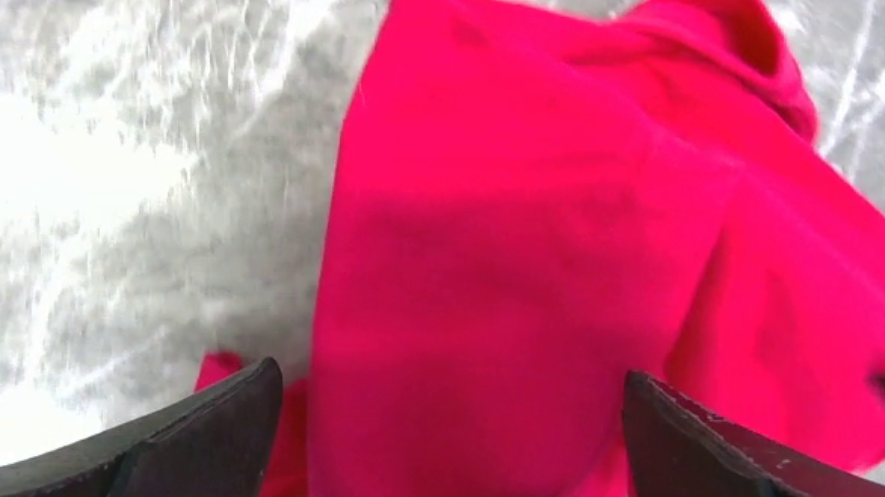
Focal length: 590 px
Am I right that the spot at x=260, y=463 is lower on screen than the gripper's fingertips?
Yes.
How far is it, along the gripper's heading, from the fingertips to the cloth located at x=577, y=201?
Approx. 3.5 cm.
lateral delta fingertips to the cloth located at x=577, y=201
Close to 3.2 cm to the right.
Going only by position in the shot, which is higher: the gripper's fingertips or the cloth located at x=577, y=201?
The cloth located at x=577, y=201 is higher in the shot.
